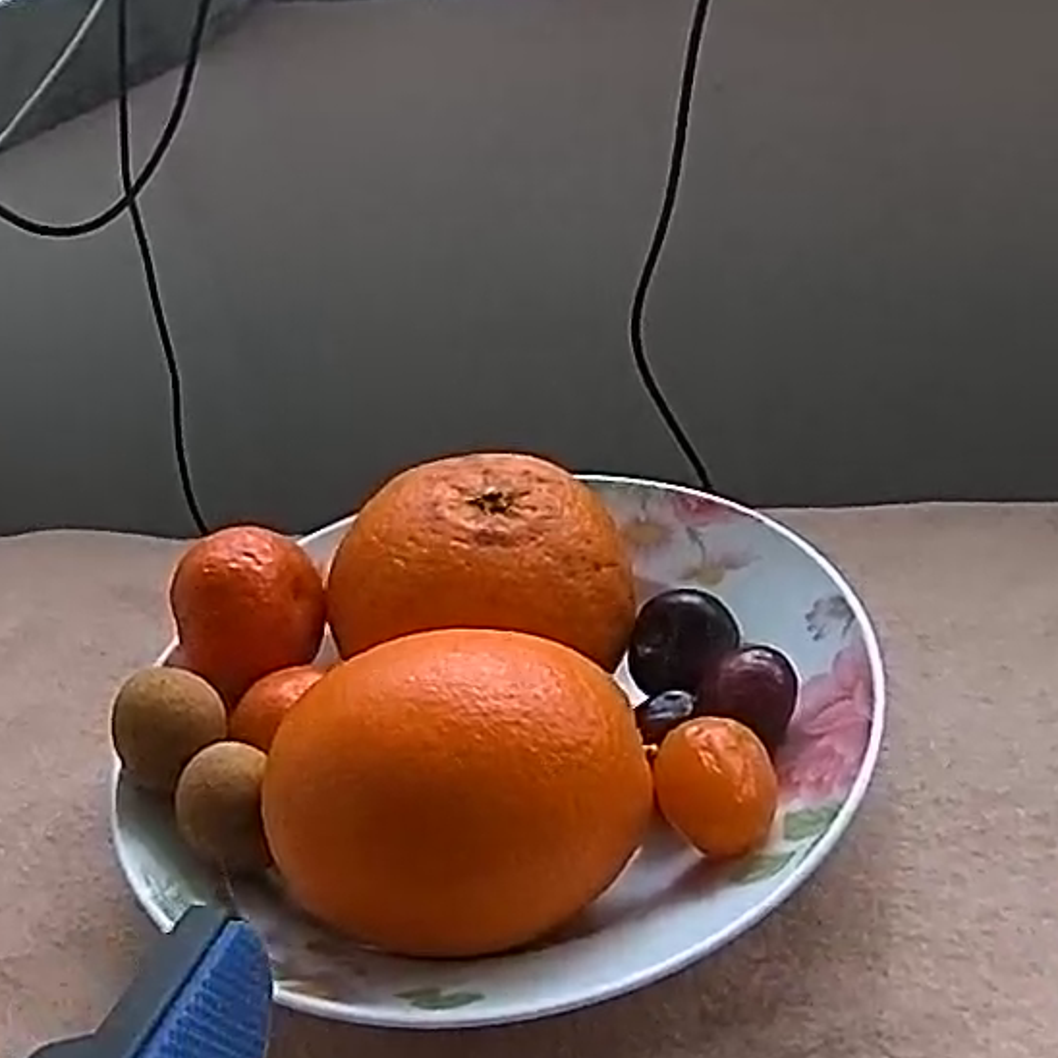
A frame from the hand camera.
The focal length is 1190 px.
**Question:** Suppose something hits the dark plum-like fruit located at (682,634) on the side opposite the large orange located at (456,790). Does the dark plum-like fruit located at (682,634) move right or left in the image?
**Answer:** left

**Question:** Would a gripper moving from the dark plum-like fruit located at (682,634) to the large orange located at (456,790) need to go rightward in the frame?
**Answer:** no

